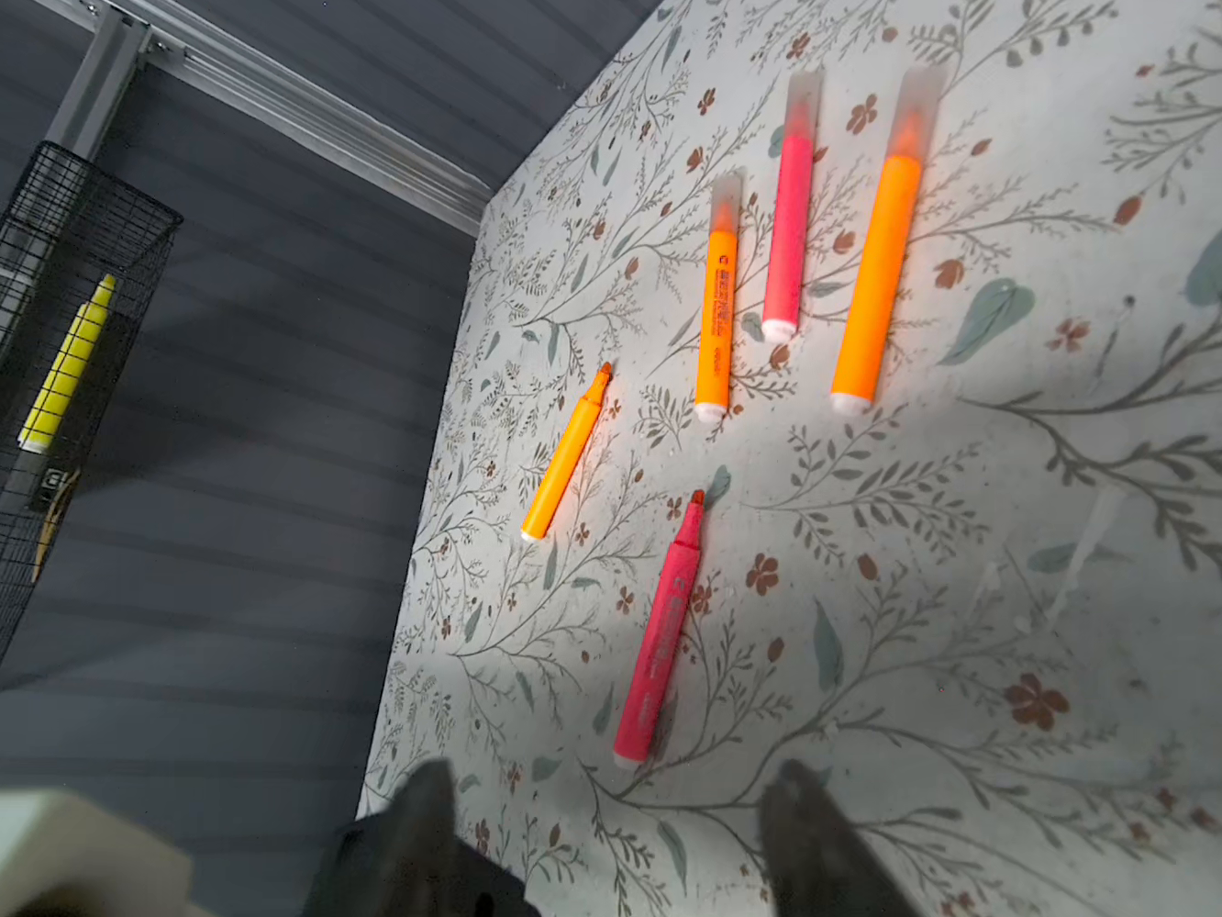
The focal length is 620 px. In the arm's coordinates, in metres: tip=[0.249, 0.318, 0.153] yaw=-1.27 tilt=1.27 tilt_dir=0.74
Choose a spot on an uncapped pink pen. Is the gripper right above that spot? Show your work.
Uncapped pink pen: at (663, 632)
Going straight down, the gripper lands at: (1026, 824)
Error right in the image ≈ -0.125 m
Error up in the image ≈ 0.077 m
Image right, in the arm's axes = (cos(yaw), sin(yaw)) = (cos(-1.27), sin(-1.27)) = (0.296, -0.955)
Image up, in the arm's axes = (-sin(yaw), cos(yaw)) = (0.955, 0.296)
Move = error right × image right + error up × image up = -0.125 × (0.296, -0.955) + 0.077 × (0.955, 0.296) = (0.037, 0.142) m
Target = tip + move = (0.249, 0.318) + (0.037, 0.142) = (0.286, 0.460) m
Distance to move = √(0.037² + 0.142²) = 0.147 m
Lined up (within 0.02 m)? 0.147 ≥ 0.02, so no
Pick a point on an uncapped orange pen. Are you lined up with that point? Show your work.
Uncapped orange pen: at (567, 455)
Going straight down, the gripper lands at: (1026, 824)
Error right in the image ≈ -0.201 m
Error up in the image ≈ 0.205 m
Image right, in the arm's axes = (cos(yaw), sin(yaw)) = (cos(-1.27), sin(-1.27)) = (0.296, -0.955)
Image up, in the arm's axes = (-sin(yaw), cos(yaw)) = (0.955, 0.296)
Move = error right × image right + error up × image up = -0.201 × (0.296, -0.955) + 0.205 × (0.955, 0.296) = (0.136, 0.253) m
Target = tip + move = (0.249, 0.318) + (0.136, 0.253) = (0.385, 0.571) m
Distance to move = √(0.136² + 0.253²) = 0.287 m
Lined up (within 0.02 m)? 0.287 ≥ 0.02, so no
